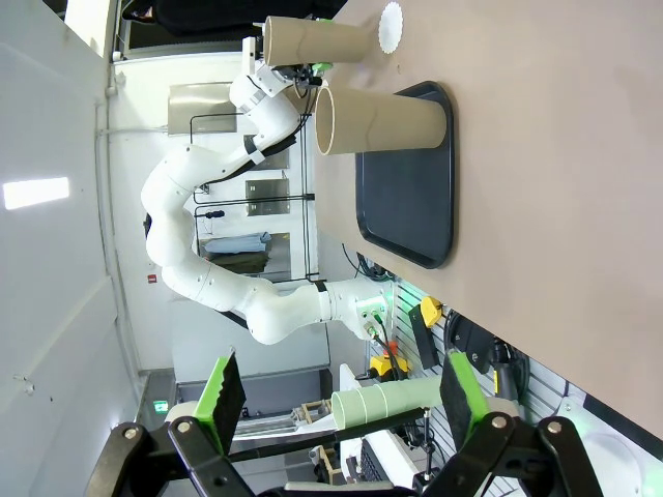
z offset the spot at pixel 29,373 from the spot at pixel 575,211 (m) = 1.8
the spot at pixel 219,49 / the spot at pixel 218,279 distance (m) = 4.1
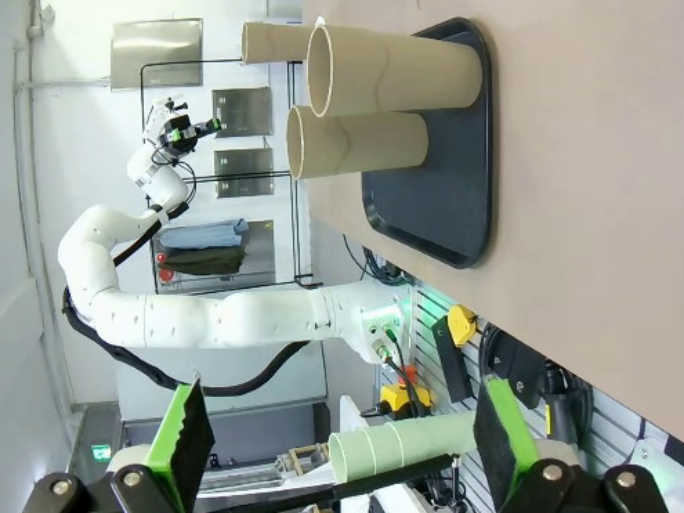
the spot at pixel 455,209 / the spot at pixel 60,181 distance (m) = 4.3
